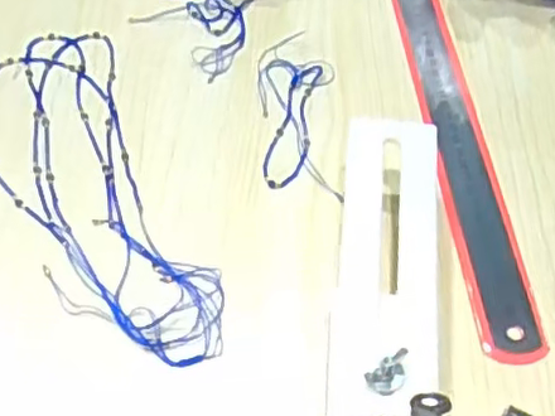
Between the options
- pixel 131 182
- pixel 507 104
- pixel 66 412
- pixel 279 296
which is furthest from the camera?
pixel 507 104

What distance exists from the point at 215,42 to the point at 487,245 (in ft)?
0.720

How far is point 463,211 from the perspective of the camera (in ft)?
1.434

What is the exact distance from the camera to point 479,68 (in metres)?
0.514

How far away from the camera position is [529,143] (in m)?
0.472

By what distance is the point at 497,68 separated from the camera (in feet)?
1.693

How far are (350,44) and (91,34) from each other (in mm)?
169

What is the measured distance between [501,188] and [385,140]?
0.282ft

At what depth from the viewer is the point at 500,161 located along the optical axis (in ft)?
1.515

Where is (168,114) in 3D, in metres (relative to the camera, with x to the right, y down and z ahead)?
(-0.065, -0.056, 0.469)

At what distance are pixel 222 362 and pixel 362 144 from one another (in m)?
0.134

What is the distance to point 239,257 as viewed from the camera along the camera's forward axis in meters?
0.407

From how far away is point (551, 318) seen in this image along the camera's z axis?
1.298 feet

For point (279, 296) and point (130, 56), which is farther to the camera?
point (130, 56)

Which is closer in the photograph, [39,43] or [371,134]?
[371,134]

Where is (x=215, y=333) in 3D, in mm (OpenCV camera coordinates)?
(-30, 60, 378)

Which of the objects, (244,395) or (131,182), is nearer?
(244,395)

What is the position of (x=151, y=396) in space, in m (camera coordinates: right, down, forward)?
(-0.057, 0.086, 0.359)

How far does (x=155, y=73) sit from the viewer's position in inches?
19.33

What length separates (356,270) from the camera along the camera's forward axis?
0.386 m

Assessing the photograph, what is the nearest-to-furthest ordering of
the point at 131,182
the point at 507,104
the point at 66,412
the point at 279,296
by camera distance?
the point at 66,412 < the point at 279,296 < the point at 131,182 < the point at 507,104

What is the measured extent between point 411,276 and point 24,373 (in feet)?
0.609

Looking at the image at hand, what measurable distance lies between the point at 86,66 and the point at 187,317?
0.195 meters
